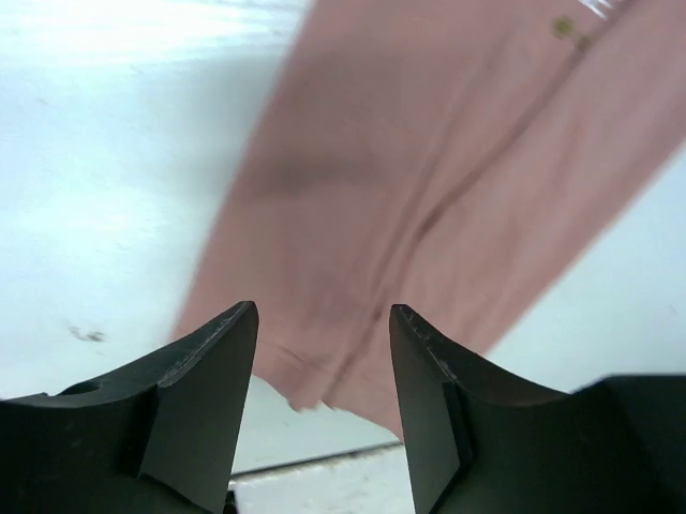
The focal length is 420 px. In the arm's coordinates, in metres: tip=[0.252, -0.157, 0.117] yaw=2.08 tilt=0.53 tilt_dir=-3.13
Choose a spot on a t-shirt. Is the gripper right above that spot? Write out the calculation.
T-shirt: pixel (429, 182)
Where the gripper would land: (280, 221)
Offset right in the image ≈ 0.089 m
Offset up in the image ≈ 0.019 m
Image right, in the arm's axes = (cos(yaw), sin(yaw)) = (cos(2.08), sin(2.08)) = (-0.487, 0.873)
Image up, in the arm's axes = (-sin(yaw), cos(yaw)) = (-0.873, -0.487)
Move = offset right · image right + offset up · image up = 0.089 · (-0.487, 0.873) + 0.019 · (-0.873, -0.487) = (-0.060, 0.068) m
New position = tip + move = (0.252, -0.157) + (-0.060, 0.068) = (0.192, -0.089) m
Length of the move = √((-0.060)² + 0.068²) = 0.091 m
Lined up (within 0.02 m)? 0.091 ≥ 0.02, so no
